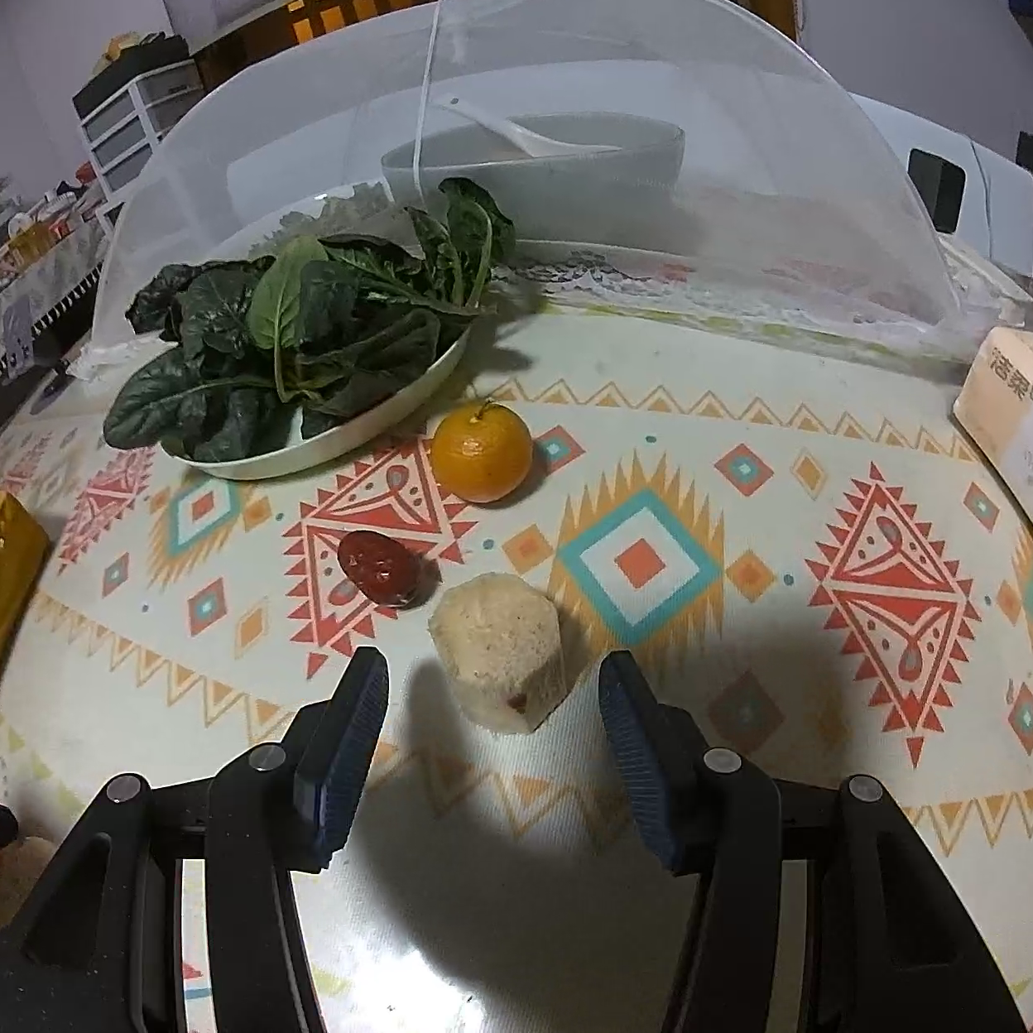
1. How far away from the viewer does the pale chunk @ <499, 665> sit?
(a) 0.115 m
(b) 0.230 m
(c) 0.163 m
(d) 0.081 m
(a)
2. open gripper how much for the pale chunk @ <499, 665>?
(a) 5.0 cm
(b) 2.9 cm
(b)
